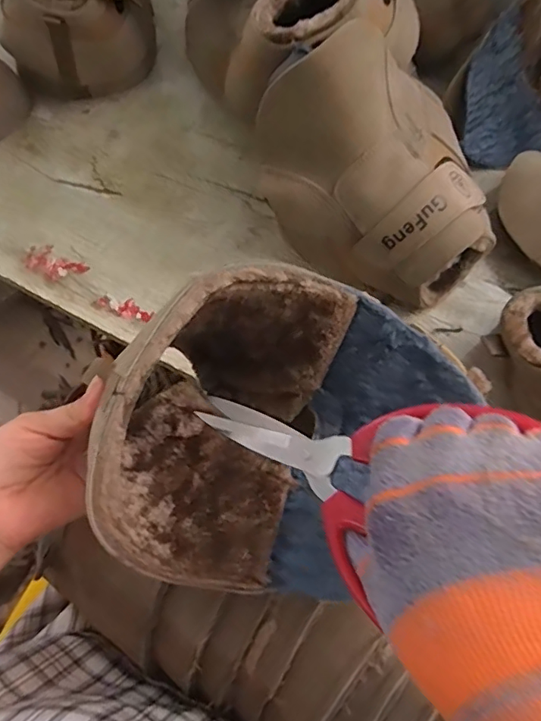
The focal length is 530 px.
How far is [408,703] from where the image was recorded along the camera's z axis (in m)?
0.292

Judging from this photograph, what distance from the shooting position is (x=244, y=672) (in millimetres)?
329

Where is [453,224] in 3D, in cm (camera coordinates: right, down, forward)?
(14.6, -10.8, 43.1)

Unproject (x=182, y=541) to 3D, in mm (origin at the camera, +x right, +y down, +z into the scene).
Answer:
(-48, 97, 283)

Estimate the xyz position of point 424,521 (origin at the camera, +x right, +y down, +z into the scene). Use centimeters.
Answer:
(5.3, 5.6, 18.6)

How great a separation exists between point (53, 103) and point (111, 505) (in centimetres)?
56.8

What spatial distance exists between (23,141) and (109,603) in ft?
1.766

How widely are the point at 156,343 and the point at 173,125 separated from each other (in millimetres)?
452

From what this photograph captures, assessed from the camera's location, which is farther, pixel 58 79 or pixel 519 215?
pixel 58 79

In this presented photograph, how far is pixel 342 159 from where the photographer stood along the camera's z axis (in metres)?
0.418

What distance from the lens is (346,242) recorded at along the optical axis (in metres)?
0.459

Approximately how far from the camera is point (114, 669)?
370 millimetres

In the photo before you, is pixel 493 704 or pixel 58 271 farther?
pixel 58 271

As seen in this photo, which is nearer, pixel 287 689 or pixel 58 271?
pixel 287 689

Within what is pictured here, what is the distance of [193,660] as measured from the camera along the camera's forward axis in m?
0.332

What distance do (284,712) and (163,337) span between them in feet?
0.777

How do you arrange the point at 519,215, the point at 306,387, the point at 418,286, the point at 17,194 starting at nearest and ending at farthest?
1. the point at 306,387
2. the point at 418,286
3. the point at 519,215
4. the point at 17,194

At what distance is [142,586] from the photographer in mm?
338

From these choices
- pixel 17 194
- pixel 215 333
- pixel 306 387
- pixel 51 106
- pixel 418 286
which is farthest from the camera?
pixel 51 106

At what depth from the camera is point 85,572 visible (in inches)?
13.89

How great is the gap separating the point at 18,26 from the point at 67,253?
0.780ft

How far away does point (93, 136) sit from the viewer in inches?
24.59

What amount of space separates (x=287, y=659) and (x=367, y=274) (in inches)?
12.01
